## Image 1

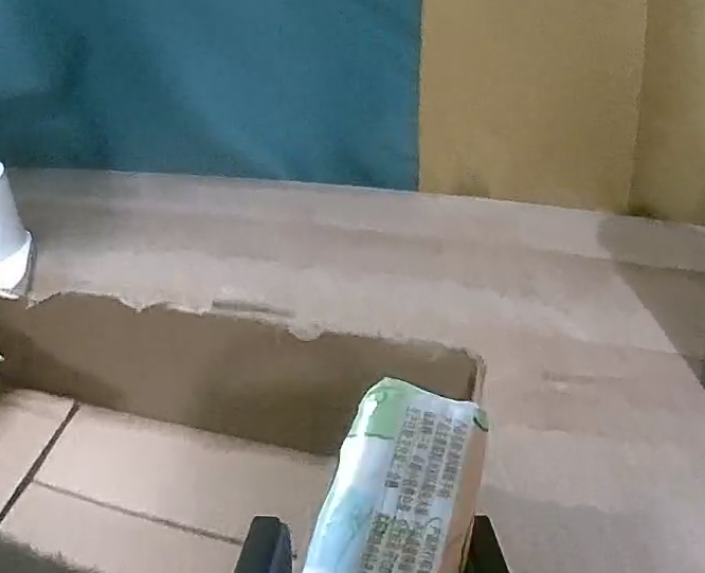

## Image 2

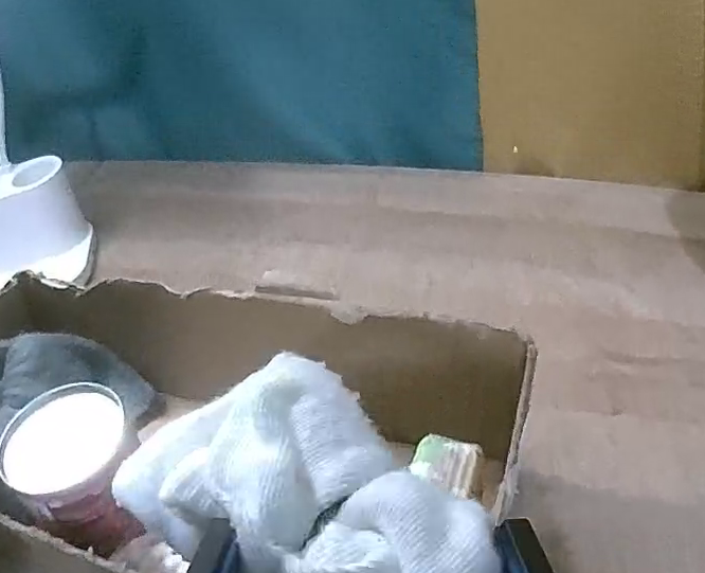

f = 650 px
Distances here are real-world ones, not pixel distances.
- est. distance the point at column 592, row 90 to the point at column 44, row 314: 37 cm
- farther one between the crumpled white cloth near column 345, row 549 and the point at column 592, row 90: the point at column 592, row 90
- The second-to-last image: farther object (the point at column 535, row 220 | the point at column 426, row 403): the point at column 535, row 220
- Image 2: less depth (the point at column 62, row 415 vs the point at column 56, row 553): the point at column 56, row 553
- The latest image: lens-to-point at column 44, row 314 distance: 32 cm
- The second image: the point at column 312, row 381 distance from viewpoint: 14 cm
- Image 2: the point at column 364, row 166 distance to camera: 52 cm
